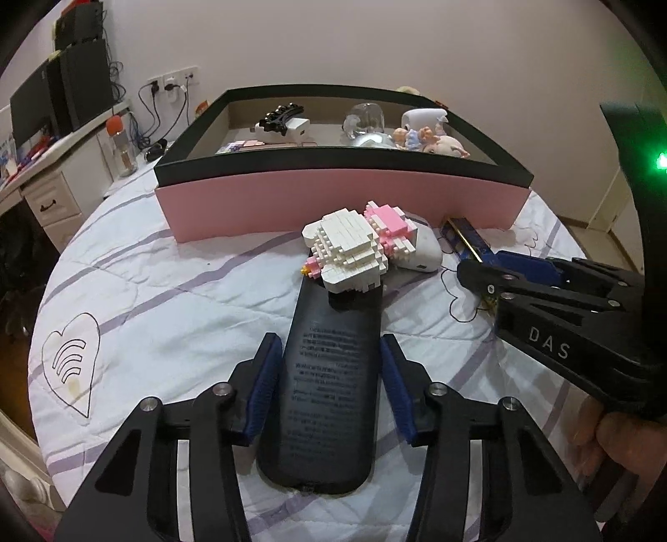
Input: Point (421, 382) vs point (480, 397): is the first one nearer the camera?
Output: yes
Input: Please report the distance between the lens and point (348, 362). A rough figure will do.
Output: Depth: 0.10 meters.
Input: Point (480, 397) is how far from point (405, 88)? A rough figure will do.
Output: Roughly 1.02 meters in a straight line.
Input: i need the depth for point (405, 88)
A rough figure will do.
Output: Looks like 0.75 meters.
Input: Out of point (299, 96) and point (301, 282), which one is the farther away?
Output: Point (299, 96) is the more distant one.
